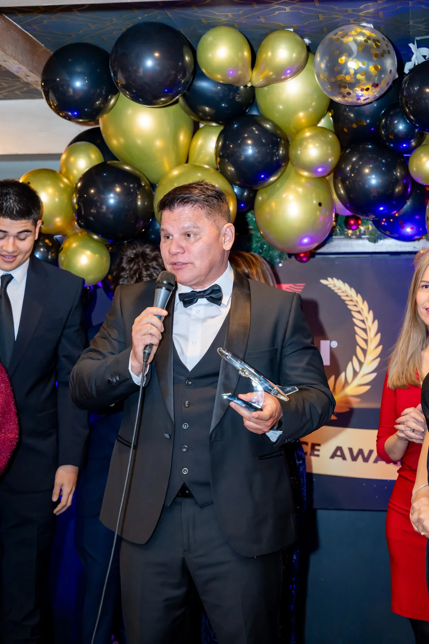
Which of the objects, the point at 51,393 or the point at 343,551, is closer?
the point at 51,393

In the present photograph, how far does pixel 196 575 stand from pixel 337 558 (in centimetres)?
177

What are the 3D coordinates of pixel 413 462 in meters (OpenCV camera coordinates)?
(0.71, 0.50, 2.18)

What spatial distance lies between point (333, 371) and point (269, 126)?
127 centimetres

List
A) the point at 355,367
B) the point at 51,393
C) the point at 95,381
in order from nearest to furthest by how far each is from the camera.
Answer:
the point at 95,381
the point at 51,393
the point at 355,367

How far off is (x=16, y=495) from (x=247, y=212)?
171 cm

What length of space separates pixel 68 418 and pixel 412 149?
1.83 metres

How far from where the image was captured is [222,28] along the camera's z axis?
2574 millimetres

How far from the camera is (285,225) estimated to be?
2699 mm

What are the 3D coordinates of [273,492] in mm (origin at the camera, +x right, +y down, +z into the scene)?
(173, 497, 1785)

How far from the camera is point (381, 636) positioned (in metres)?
3.21

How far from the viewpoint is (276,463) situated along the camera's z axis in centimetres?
182

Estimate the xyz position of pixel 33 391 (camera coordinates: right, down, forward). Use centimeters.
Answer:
(-70, 27, 236)

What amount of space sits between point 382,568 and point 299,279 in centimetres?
159

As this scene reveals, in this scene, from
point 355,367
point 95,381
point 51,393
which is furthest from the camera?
point 355,367

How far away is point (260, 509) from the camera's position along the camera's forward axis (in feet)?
5.72

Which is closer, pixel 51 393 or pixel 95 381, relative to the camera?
pixel 95 381

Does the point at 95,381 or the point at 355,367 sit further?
the point at 355,367

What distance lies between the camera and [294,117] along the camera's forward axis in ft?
8.85

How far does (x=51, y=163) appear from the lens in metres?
4.08

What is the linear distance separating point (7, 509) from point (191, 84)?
6.32 feet

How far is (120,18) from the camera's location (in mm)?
2775

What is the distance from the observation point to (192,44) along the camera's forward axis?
3.06 meters
